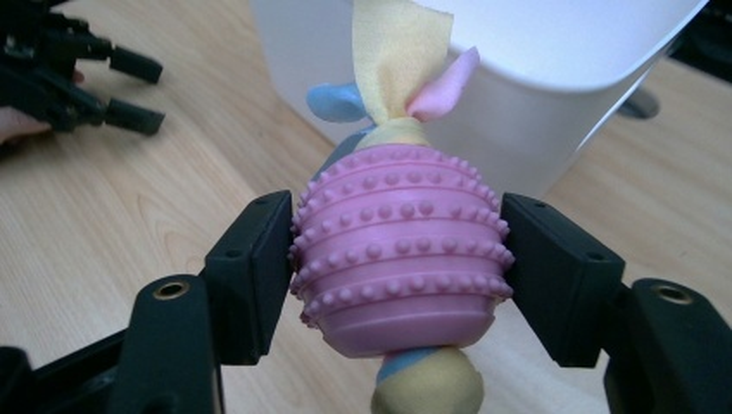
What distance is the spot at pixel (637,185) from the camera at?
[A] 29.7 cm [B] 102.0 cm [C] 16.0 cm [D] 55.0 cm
[A]
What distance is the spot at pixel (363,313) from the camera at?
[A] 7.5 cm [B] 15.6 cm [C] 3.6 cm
[A]
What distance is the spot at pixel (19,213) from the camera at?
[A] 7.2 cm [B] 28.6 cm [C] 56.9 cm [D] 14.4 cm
[B]
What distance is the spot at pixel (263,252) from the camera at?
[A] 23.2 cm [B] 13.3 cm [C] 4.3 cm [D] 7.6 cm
[D]
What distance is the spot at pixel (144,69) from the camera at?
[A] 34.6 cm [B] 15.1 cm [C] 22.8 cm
[A]
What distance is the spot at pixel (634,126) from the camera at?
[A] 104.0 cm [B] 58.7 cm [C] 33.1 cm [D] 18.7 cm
[C]
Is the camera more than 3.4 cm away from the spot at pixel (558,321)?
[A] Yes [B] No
[A]
